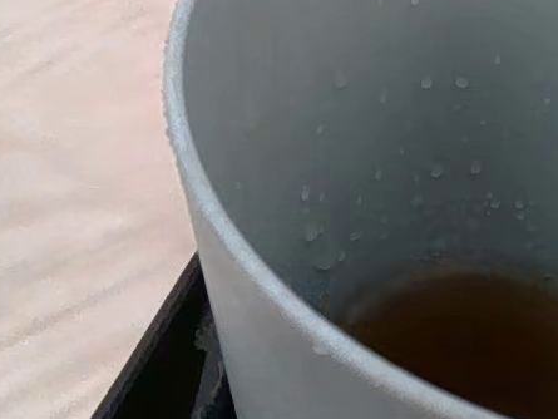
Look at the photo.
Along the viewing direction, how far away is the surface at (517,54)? 9.9 cm.
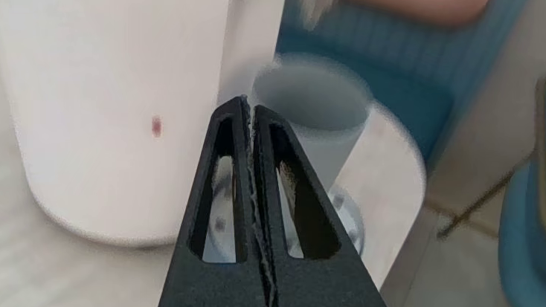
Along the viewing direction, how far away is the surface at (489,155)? 137.4 cm.
